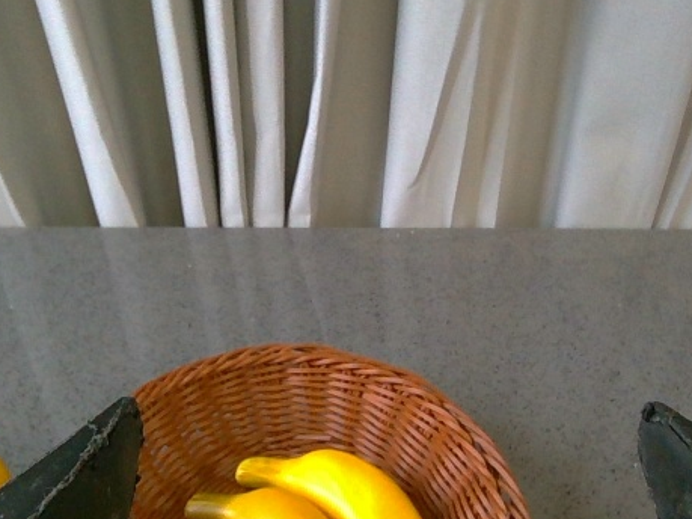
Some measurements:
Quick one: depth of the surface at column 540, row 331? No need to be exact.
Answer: 497 millimeters.
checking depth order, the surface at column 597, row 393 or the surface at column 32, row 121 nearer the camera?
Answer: The surface at column 597, row 393.
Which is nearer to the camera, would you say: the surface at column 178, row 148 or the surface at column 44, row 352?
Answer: The surface at column 44, row 352.
